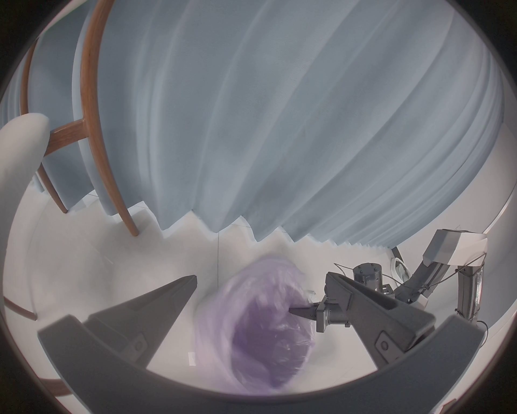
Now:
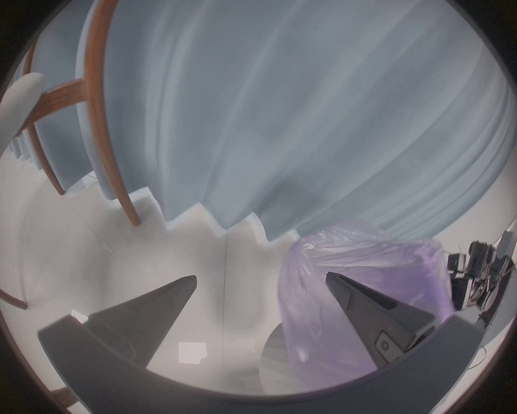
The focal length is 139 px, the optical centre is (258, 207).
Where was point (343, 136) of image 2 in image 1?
[309, 139]
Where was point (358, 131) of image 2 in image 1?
[322, 132]
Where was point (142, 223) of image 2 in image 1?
[140, 234]
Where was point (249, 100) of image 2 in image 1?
[219, 120]
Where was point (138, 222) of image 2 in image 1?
[137, 233]
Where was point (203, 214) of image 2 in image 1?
[195, 221]
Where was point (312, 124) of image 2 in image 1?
[270, 135]
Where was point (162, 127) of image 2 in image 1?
[150, 152]
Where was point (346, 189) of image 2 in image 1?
[317, 186]
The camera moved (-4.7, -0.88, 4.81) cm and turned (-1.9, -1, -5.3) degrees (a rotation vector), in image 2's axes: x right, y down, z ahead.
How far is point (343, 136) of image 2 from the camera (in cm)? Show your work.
Match in image 1: (309, 139)
Lens distortion: too large to triangulate
Estimated depth ≈ 28.7 cm
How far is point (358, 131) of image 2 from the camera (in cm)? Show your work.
Match in image 1: (322, 132)
Lens distortion: too large to triangulate
Estimated depth ≈ 26.1 cm
